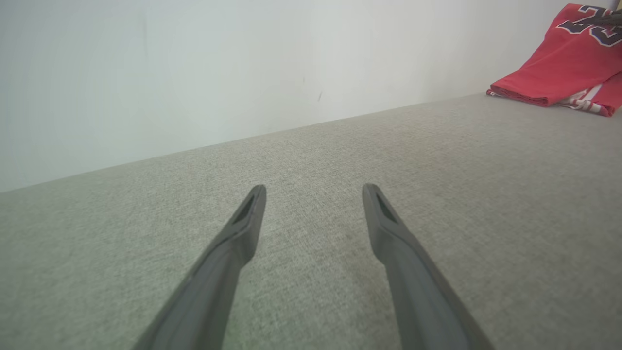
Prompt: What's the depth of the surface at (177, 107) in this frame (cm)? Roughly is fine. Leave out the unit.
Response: 38

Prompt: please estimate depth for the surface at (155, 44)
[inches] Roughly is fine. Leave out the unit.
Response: 13

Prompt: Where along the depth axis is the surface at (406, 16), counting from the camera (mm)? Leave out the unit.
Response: 487

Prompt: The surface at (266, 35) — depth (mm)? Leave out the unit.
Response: 390

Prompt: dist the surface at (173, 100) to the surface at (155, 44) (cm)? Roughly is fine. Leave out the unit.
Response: 8

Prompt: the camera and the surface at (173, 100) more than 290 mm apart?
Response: Yep

